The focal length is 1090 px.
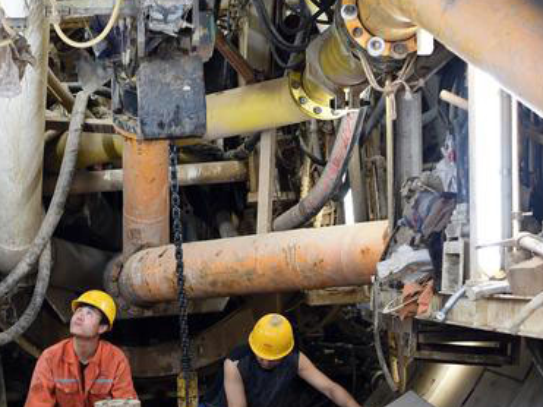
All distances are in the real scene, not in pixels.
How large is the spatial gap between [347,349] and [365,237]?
4690mm

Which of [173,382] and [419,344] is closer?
[419,344]

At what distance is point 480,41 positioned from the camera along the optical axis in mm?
3526

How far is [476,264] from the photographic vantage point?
4.38 meters

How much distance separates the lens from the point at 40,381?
19.2ft

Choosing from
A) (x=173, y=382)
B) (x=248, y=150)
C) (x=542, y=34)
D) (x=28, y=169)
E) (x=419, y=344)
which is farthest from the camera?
(x=173, y=382)

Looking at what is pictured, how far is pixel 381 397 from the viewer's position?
28.6 ft

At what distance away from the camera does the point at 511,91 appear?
3.42 metres

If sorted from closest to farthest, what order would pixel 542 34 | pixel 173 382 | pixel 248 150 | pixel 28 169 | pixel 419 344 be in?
1. pixel 542 34
2. pixel 419 344
3. pixel 28 169
4. pixel 248 150
5. pixel 173 382

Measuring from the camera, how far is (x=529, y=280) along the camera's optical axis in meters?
3.62

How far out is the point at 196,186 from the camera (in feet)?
29.8

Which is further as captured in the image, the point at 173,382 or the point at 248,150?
the point at 173,382

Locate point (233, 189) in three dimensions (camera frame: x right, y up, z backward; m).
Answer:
(-0.32, 0.11, -9.15)

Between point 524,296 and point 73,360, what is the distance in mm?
3088

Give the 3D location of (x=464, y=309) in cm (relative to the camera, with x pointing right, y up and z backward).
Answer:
(75, -41, -433)

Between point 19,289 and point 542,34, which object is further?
point 19,289

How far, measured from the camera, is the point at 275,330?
6174 millimetres

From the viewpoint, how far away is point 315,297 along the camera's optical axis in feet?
24.9

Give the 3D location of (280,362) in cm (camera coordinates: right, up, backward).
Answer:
(5, -92, -634)

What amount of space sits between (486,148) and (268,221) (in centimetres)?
331

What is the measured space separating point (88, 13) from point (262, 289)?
2.45 metres

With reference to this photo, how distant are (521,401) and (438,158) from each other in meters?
1.74

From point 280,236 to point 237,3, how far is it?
1.46m
